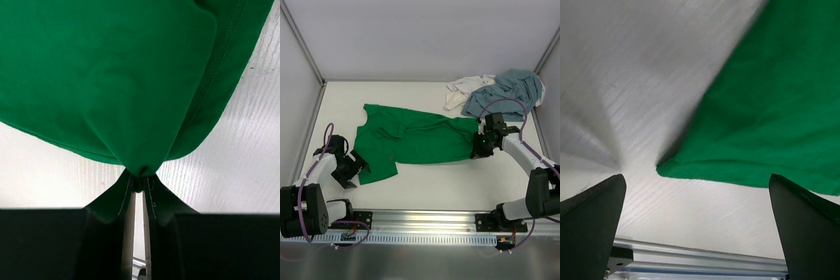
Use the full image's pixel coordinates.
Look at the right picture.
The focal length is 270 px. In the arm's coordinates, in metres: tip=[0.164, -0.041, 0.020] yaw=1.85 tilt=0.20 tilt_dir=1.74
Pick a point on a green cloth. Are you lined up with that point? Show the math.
Green cloth: pixel (806, 96)
Where the gripper would land: (693, 167)
Offset right in the picture ≈ 0.058 m
Offset up in the picture ≈ 0.040 m
Picture right, in the arm's axes = (cos(yaw), sin(yaw)) = (cos(1.85), sin(1.85)) = (-0.276, 0.961)
Picture up, in the arm's axes = (-sin(yaw), cos(yaw)) = (-0.961, -0.276)
Move = offset right × picture right + offset up × picture up = 0.058 × (-0.276, 0.961) + 0.040 × (-0.961, -0.276) = (-0.054, 0.045) m
Target = tip + move = (0.164, -0.041) + (-0.054, 0.045) = (0.110, 0.004) m
Distance to move = √((-0.054)² + 0.045²) = 0.070 m
Lined up (within 0.02 m)? 0.070 ≥ 0.02, so no
